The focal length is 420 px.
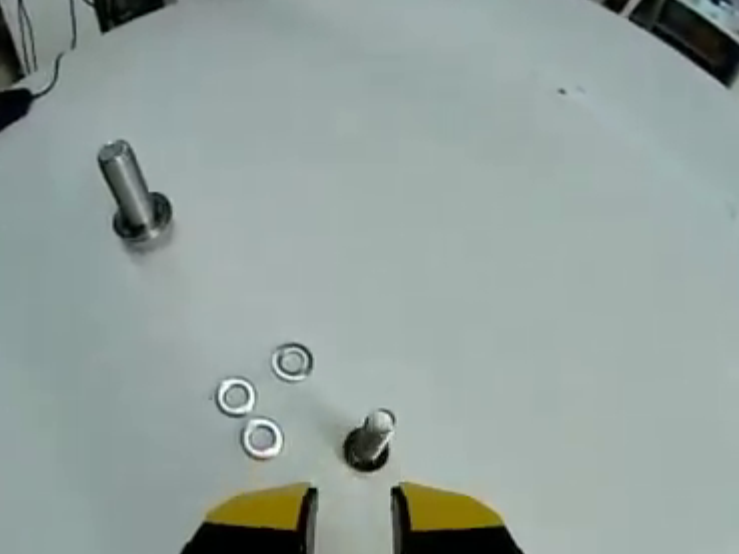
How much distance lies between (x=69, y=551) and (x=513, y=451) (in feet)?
0.689

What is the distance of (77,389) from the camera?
166 millimetres

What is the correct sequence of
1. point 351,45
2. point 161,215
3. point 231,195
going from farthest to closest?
point 351,45 > point 231,195 > point 161,215

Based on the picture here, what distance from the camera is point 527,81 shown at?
37.1 cm

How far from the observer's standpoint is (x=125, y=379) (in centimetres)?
17.3

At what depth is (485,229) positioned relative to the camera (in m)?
0.247

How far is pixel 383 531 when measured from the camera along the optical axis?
0.149m

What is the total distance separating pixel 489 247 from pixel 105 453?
9.03 inches

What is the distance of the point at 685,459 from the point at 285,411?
222 mm

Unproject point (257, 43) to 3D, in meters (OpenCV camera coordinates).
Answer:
(-0.108, -0.237, 0.367)

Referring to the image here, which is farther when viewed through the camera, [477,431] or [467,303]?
[467,303]

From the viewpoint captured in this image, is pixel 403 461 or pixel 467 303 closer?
pixel 403 461

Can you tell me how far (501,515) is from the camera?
0.156m

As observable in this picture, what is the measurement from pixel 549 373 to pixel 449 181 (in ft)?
0.448

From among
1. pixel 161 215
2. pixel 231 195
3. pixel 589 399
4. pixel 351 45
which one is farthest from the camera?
pixel 351 45

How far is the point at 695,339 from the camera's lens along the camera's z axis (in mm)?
219

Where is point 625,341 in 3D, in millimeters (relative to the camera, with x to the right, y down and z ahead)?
(150, 35, 212)

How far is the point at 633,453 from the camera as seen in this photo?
17.5 cm

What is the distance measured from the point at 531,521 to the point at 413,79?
0.339m

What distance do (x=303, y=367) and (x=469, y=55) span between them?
36.3 centimetres

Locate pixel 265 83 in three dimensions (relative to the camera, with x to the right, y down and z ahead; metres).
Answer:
(-0.084, -0.164, 0.321)

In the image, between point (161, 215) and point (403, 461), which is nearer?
point (403, 461)

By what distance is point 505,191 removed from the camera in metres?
0.269
